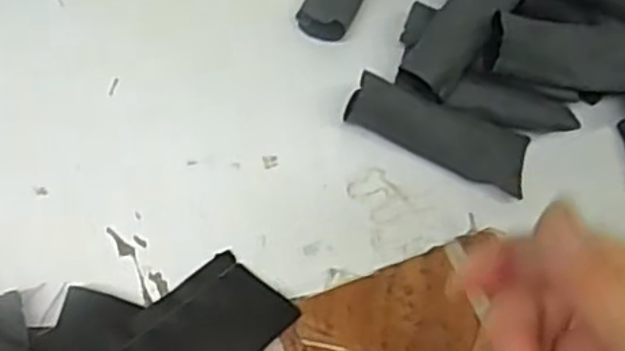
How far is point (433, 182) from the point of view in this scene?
0.449 metres

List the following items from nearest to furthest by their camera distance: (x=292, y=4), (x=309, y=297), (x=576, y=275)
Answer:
1. (x=576, y=275)
2. (x=309, y=297)
3. (x=292, y=4)

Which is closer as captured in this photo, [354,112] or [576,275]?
[576,275]

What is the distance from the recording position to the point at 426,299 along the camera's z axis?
0.407 meters

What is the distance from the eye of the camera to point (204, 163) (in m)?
0.437

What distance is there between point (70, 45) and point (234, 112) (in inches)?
4.28

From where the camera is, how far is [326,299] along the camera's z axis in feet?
1.313

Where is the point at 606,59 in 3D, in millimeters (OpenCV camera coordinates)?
(158, -63, 432)

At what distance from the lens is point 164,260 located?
16.10 inches

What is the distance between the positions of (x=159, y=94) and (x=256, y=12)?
0.082 metres

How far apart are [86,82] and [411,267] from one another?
21.3cm

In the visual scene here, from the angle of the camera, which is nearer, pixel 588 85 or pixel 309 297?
pixel 309 297

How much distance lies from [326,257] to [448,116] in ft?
0.363

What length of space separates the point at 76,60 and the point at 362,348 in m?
0.233

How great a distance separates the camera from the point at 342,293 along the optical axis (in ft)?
1.323

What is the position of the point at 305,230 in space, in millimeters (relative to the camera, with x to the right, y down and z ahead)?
(-4, 30, 428)

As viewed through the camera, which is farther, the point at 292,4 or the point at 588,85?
the point at 292,4

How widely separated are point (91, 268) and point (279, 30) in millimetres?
183

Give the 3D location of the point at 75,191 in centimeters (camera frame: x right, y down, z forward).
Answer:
(-12.9, 0.9, 42.0)

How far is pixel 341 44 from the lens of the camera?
473 mm

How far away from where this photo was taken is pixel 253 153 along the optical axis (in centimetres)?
44.4

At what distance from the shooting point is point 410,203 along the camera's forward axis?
44.4 cm

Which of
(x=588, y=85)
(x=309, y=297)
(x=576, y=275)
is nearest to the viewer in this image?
(x=576, y=275)
